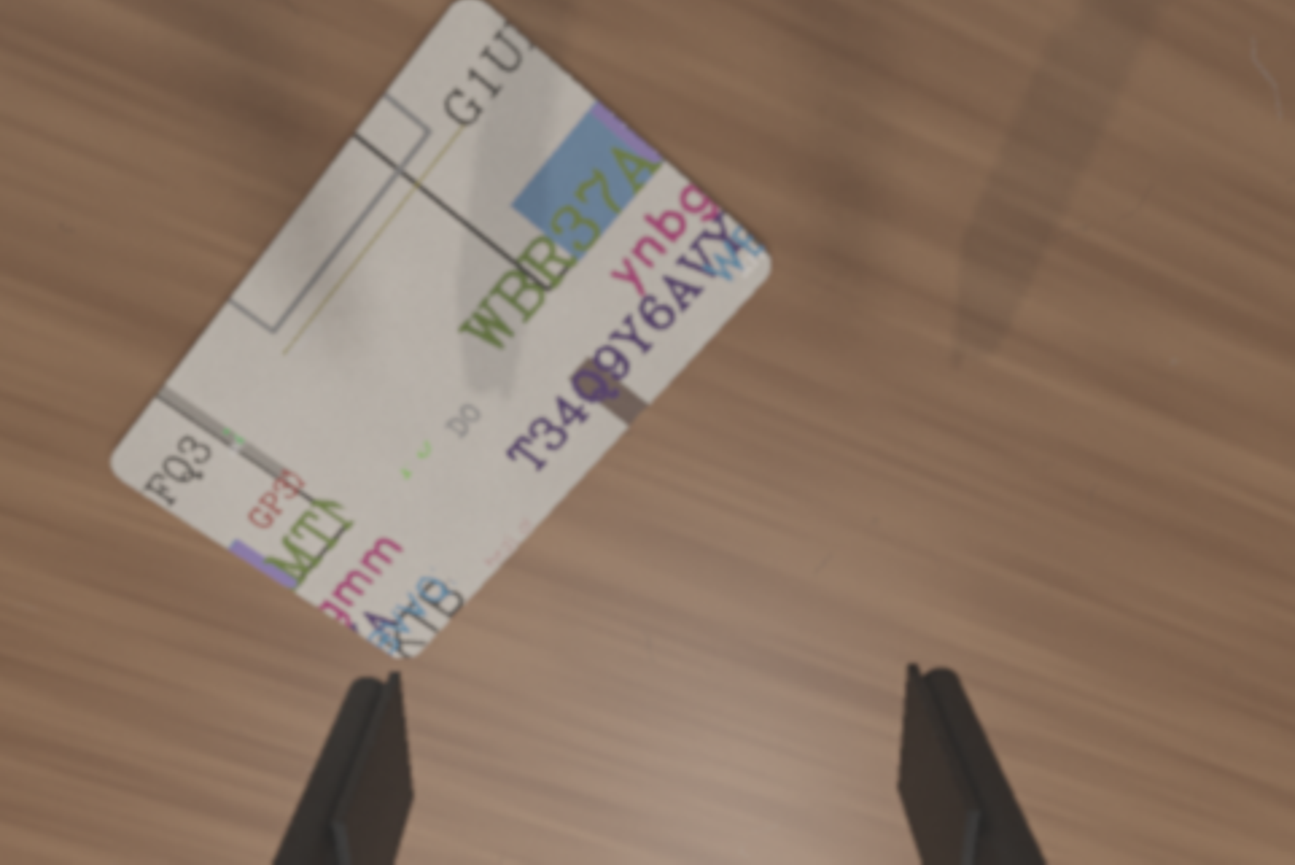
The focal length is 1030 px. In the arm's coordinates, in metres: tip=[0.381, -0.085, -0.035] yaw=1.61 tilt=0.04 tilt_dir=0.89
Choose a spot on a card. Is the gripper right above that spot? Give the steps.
Card: at (440, 338)
Spot straight below the gripper: (644, 562)
Error right in the picture ~ -0.029 m
Error up in the picture ~ 0.037 m
Picture right, in the arm's axes = (cos(yaw), sin(yaw)) = (cos(1.61), sin(1.61)) = (-0.039, 0.999)
Picture up, in the arm's axes = (-sin(yaw), cos(yaw)) = (-0.999, -0.039)
Move = error right * picture right + error up * picture up = -0.029 * (-0.039, 0.999) + 0.037 * (-0.999, -0.039) = (-0.036, -0.030) m
New position = tip + move = (0.381, -0.085) + (-0.036, -0.030) = (0.345, -0.115) m
Distance to move = sqrt((-0.036)**2 + (-0.030)**2) = 0.047 m
Lined up (within 0.02 m)? 0.047 >= 0.02, so no
